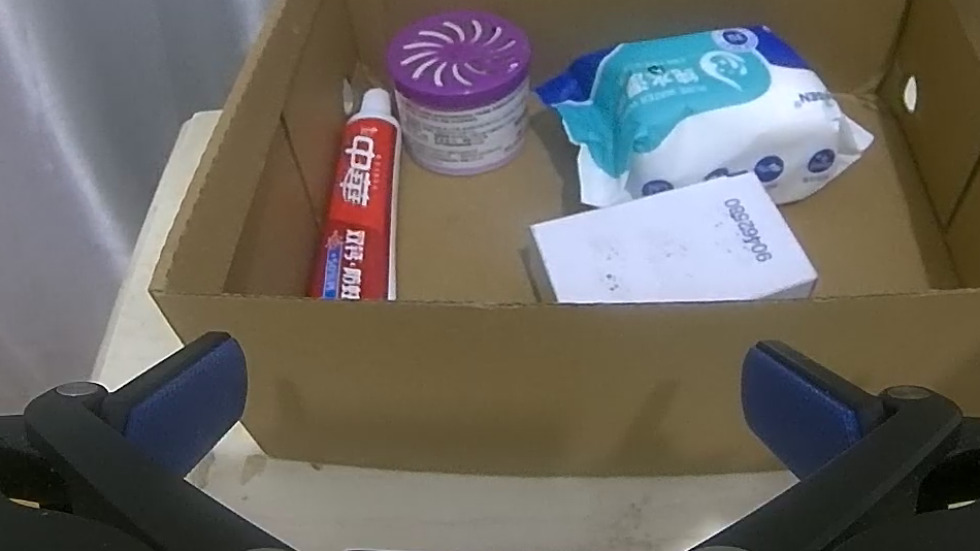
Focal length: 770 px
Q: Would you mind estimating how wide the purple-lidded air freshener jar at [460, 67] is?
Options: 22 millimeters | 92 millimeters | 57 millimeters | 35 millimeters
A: 57 millimeters
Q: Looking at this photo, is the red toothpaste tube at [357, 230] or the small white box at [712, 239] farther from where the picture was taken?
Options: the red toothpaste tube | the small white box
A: the red toothpaste tube
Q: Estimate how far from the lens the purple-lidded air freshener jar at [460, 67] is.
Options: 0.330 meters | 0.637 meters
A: 0.330 meters
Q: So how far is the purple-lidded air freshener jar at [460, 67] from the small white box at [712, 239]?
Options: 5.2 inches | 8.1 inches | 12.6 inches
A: 5.2 inches
